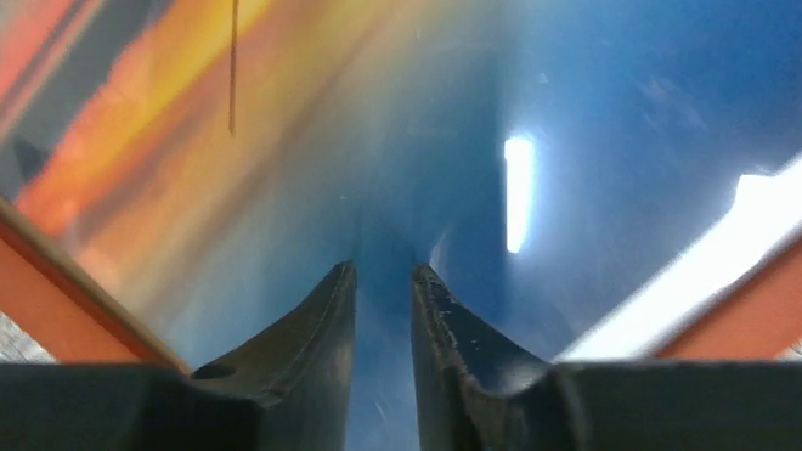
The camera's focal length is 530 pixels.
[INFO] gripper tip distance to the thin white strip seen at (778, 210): 11 cm
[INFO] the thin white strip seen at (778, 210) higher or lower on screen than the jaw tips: higher
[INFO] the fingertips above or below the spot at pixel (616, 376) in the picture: above
